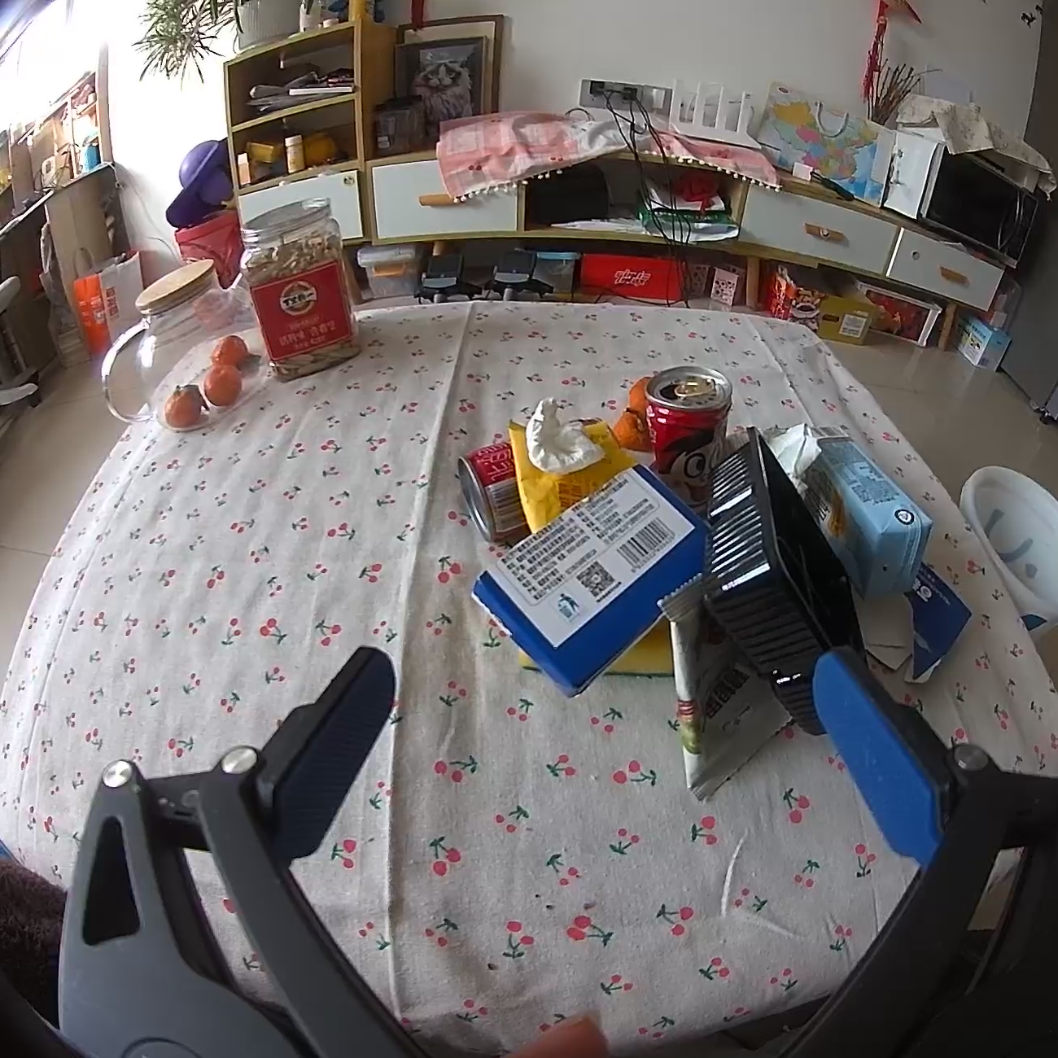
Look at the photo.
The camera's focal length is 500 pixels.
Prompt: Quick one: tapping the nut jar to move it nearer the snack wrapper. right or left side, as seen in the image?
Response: left

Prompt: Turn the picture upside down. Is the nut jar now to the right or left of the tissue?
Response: right

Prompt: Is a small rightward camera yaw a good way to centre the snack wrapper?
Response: yes

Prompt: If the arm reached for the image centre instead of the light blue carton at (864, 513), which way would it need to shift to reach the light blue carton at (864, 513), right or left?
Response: right

